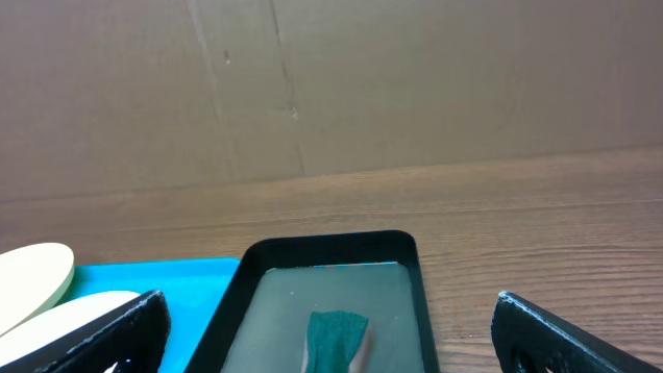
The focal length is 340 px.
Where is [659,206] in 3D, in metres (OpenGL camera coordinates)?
(0.394, -0.024, -0.407)

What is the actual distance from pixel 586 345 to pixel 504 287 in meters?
0.303

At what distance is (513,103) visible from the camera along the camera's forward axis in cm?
55.8

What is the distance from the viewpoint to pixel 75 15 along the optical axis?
0.579 metres

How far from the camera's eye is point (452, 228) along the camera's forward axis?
0.431 metres

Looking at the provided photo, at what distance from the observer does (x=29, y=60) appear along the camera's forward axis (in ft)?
2.052

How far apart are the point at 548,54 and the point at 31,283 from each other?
2.645ft

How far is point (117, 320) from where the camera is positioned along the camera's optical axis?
74 millimetres

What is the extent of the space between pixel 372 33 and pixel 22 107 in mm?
707

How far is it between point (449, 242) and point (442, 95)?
10.75 inches

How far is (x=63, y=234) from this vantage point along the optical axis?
0.590 m

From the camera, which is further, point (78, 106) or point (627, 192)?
point (78, 106)

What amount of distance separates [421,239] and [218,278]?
25.4 cm

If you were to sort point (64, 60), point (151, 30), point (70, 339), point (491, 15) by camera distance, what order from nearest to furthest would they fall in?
1. point (70, 339)
2. point (491, 15)
3. point (151, 30)
4. point (64, 60)

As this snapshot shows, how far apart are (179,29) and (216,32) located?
6.5 cm

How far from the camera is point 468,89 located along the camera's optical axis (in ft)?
1.826

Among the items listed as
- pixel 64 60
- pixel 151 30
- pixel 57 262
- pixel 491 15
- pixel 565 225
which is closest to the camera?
pixel 565 225

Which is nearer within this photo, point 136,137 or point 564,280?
point 564,280

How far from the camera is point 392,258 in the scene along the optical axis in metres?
0.384

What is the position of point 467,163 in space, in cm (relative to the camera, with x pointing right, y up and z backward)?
(24.2, 4.2, -60.3)

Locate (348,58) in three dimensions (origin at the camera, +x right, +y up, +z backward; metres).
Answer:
(0.028, 0.212, -0.559)

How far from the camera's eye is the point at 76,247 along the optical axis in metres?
0.539

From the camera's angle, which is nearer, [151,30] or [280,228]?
[280,228]
